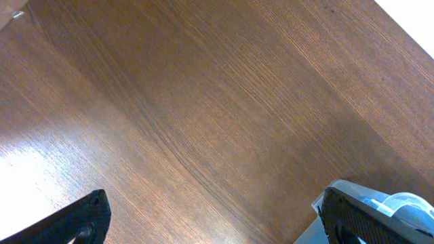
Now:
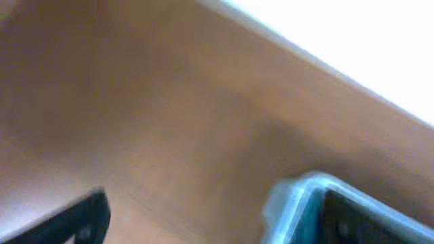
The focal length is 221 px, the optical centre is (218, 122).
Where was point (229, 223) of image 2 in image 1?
[274, 208]
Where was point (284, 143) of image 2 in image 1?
[354, 142]
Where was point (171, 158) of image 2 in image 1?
[230, 128]
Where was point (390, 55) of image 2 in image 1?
out of view
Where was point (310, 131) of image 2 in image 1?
[387, 137]
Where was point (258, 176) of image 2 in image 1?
[317, 170]
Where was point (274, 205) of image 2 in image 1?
hidden
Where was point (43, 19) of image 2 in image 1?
out of view
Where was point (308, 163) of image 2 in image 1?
[374, 171]
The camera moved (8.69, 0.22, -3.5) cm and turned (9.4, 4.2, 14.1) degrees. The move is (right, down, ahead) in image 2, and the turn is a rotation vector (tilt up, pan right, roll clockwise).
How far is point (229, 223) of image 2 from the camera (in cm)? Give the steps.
In image 1: (274, 208)
Lens distortion: small
Corrected for the turn = (274, 208) rotated by (-9.4, -4.2, -14.1) degrees = (286, 235)
Shift in x = 286 - 229 = 57 px
Pixels from centre = 286 - 218 = 68 px
Depth = (focal length * move right - pixels from centre * move ahead) / shift = (221 * 8.69 - 68 * (-3.5)) / 57 = (1920.49 - (-238)) / 57 = 2158.49 / 57 = 37.9 cm
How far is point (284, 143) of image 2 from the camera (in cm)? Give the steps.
In image 1: (354, 142)
Lens distortion: small
Corrected for the turn = (354, 142) rotated by (-9.4, -4.2, -14.1) degrees = (340, 146)
Shift in x = 340 - 284 = 56 px
Pixels from centre = 340 - 218 = 122 px
Depth = (focal length * move right - pixels from centre * move ahead) / shift = (221 * 8.69 - 122 * (-3.5)) / 56 = (1920.49 - (-427)) / 56 = 2347.49 / 56 = 41.9 cm
